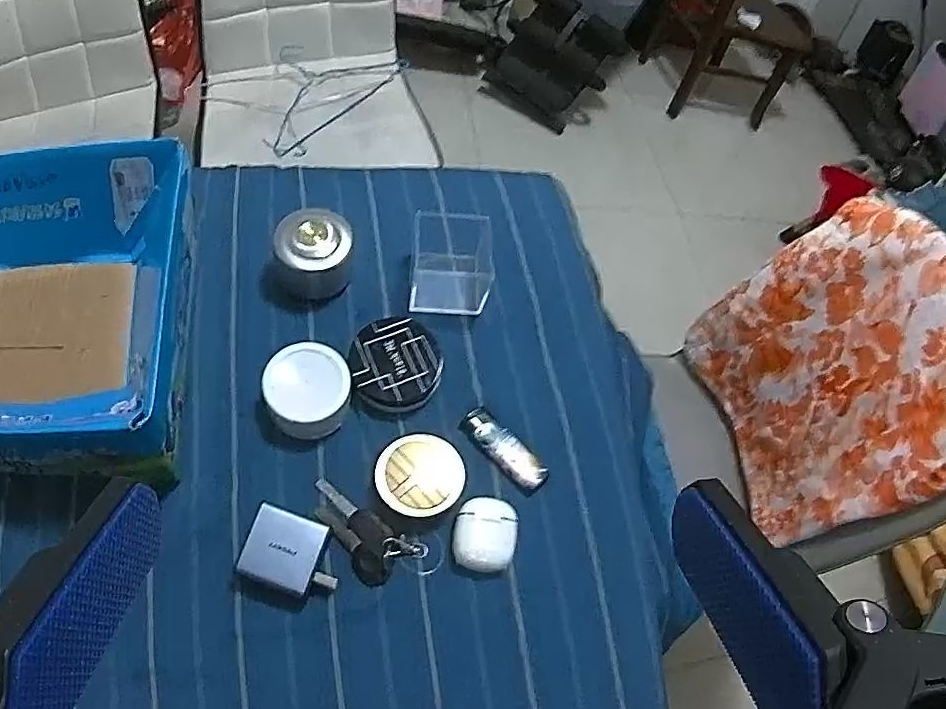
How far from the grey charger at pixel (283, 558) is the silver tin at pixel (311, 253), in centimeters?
25
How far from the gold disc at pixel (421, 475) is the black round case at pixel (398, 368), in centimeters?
9
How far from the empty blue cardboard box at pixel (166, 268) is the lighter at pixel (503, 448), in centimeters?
29
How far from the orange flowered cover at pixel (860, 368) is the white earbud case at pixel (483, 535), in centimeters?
53
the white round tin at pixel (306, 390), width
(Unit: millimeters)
68
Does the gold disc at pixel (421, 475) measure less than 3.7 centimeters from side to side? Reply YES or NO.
NO.
